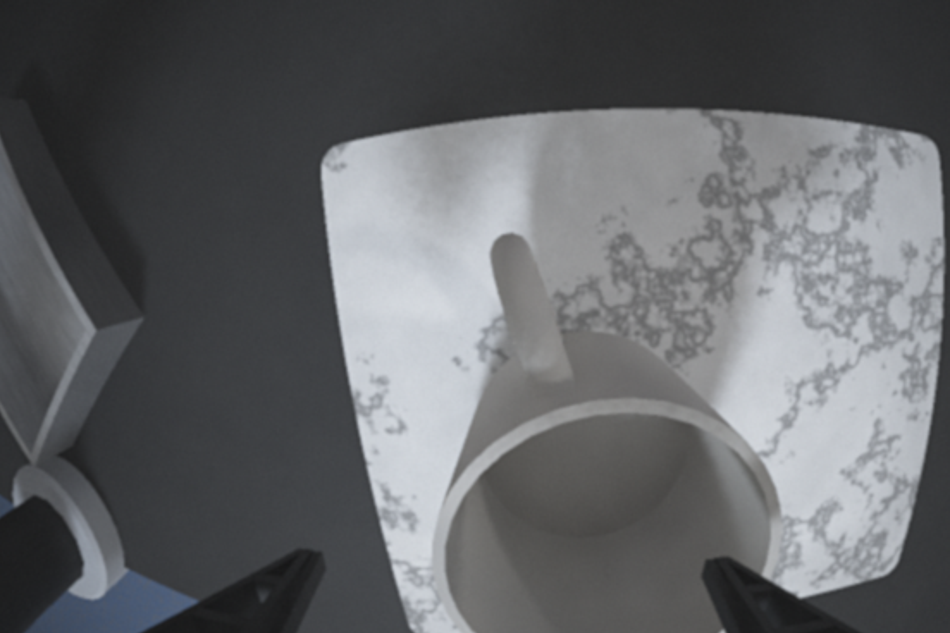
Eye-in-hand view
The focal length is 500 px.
Question: Can you confirm the mug located at x=592, y=503 lies to the right of the end effector?
Answer: Yes

Question: How much distance separates the camera from the mug located at x=592, y=503, in centimetres?
Answer: 18.6 cm

Question: Pixel x=677, y=398 left of the gripper?
Answer: No

Question: What left-right shift would put the TCP in line with the tray located at x=28, y=293, in centimetres?
Answer: Left 25.8 cm

Question: How far laterally do the gripper fingers have to travel to be aligned with pixel x=598, y=554, in centimetres?
Answer: Right 3.0 cm

Question: Please give the three-axis offset from the jaws to pixel x=443, y=172. Report lengths in centimetres.
Answer: Left 2.5 cm, up 8.6 cm, forward 9.1 cm

Question: Question for the scene: gripper goes 10 cm ahead in its facing direction — is pixel x=598, y=554 still beyond it?
Answer: No

